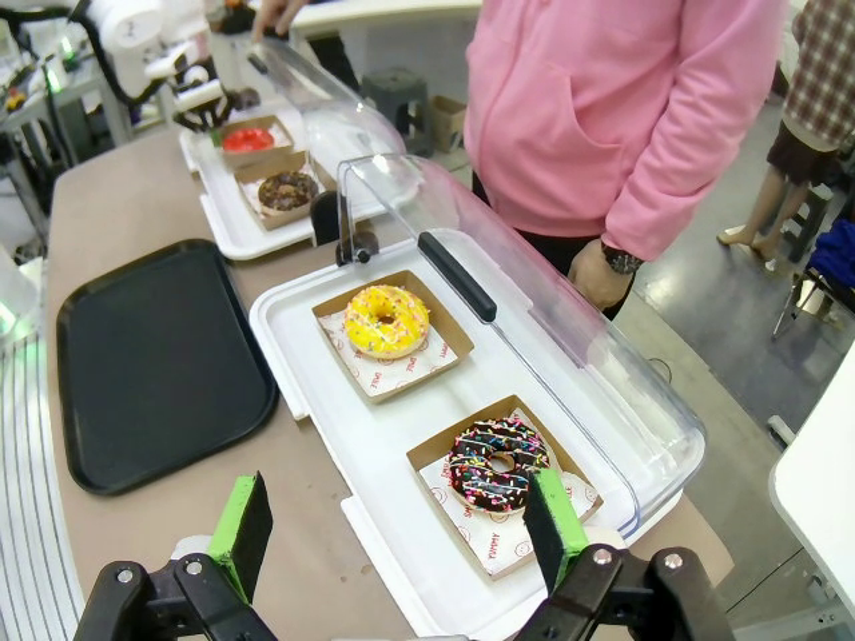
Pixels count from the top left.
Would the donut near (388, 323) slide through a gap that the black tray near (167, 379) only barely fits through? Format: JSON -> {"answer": "yes"}
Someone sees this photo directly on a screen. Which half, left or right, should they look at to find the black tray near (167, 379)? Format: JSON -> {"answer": "left"}
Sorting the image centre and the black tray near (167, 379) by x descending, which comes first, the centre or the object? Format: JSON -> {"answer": "the centre"}
